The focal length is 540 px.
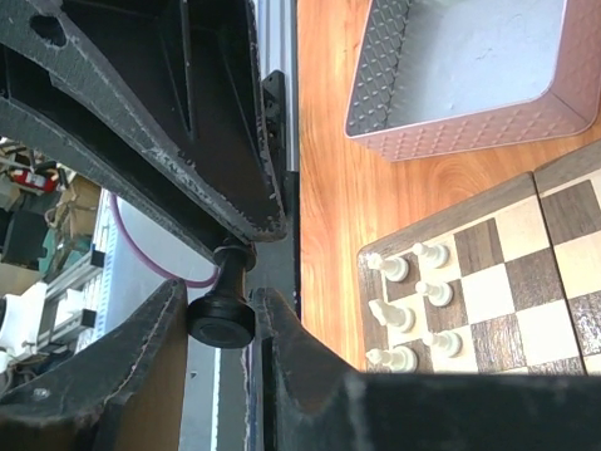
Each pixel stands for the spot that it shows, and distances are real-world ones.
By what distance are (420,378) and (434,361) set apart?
0.33 m

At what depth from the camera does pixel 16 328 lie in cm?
107.5

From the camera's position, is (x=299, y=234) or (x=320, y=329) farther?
(x=299, y=234)

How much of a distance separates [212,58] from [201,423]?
0.48m

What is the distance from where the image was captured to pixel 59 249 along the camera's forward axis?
3001 millimetres

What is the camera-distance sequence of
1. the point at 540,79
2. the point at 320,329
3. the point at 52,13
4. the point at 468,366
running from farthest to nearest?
1. the point at 320,329
2. the point at 540,79
3. the point at 468,366
4. the point at 52,13

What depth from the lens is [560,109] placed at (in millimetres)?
330

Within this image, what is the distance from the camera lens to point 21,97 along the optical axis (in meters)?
0.15

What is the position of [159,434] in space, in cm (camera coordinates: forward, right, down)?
(9.9, -2.7, 3.9)

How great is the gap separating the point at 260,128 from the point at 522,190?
22.7 cm

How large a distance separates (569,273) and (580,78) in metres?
0.12

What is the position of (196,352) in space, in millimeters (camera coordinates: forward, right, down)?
(611, -121, 146)

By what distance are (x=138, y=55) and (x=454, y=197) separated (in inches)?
11.95

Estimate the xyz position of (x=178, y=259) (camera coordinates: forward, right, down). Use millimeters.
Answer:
(715, -165, 46)

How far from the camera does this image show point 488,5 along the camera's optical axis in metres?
0.43

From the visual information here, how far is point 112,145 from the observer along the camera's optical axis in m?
0.15

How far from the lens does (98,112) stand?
0.14 m

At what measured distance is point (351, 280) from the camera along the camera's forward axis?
46.1cm

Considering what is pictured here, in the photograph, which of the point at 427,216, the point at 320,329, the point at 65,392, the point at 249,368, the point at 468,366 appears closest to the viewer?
the point at 65,392

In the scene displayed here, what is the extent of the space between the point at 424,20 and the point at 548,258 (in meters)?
0.26

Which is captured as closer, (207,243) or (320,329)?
(207,243)

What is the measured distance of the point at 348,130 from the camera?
17.75 inches

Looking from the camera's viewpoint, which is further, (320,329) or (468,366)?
(320,329)
